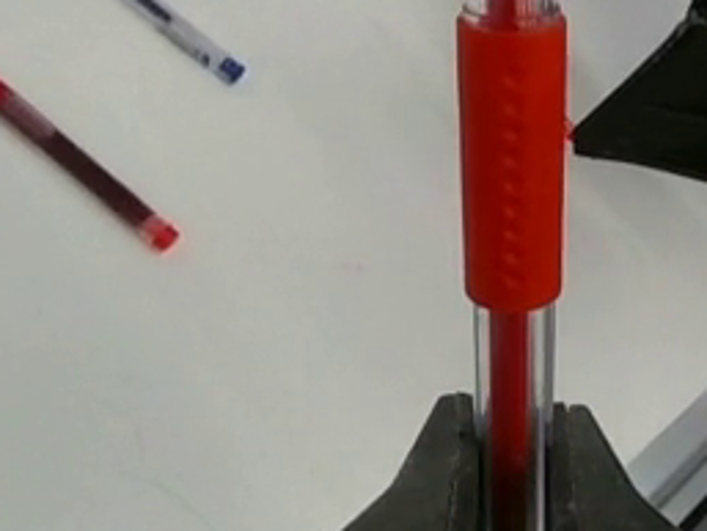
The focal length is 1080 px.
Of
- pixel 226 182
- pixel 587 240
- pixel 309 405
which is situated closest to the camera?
pixel 309 405

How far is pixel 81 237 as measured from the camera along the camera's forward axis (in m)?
0.393

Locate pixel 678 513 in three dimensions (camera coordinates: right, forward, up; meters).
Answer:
(0.132, 0.422, -0.101)

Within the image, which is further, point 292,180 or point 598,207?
point 598,207

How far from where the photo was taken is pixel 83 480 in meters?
0.357

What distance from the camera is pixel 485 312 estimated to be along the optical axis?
4.48 inches

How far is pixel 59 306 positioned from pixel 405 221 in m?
0.137

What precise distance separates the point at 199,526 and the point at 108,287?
89 mm

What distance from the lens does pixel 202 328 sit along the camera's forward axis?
39.2cm

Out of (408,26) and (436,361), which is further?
(408,26)

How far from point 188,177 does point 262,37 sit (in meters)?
0.077

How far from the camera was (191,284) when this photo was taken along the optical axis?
0.399m

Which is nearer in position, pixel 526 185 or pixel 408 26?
pixel 526 185

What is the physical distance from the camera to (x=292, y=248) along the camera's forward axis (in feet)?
1.373

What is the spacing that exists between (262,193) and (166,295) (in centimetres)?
5.8

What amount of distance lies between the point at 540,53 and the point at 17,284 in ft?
1.011

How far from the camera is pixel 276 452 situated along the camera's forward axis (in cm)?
38.1

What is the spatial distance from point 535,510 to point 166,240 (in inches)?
11.47

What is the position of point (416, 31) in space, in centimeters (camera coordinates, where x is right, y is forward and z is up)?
(2.9, 48.8, 10.5)

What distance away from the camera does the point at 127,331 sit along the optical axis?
0.384 meters

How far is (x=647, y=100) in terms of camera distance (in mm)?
409

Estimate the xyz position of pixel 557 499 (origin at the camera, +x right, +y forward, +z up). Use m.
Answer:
(0.021, 0.108, -0.024)

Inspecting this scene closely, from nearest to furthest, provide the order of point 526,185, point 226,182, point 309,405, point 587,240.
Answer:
1. point 526,185
2. point 309,405
3. point 226,182
4. point 587,240
